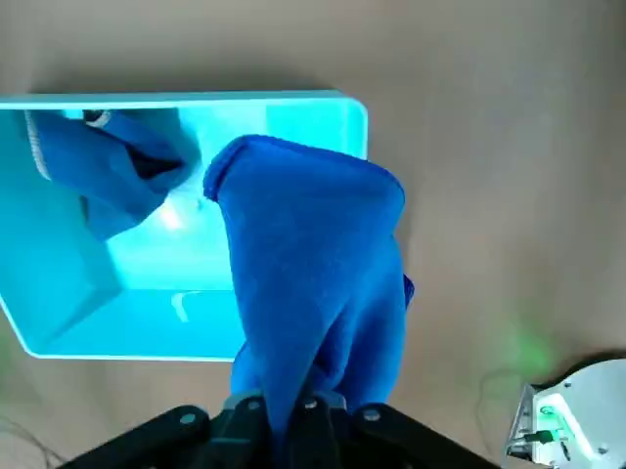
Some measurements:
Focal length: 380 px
Prompt: Give me the depth of the box @ (59, 322). No need to be exact.
Response: Approx. 39 centimetres

Prompt: Tell me the distance between the camera and the spot at pixel (100, 409). No need to be exact.
Response: Approx. 57 centimetres

Prompt: Give the depth of the spot at pixel (276, 34) relative to the camera. No need to be exact.
Response: Approx. 32 centimetres

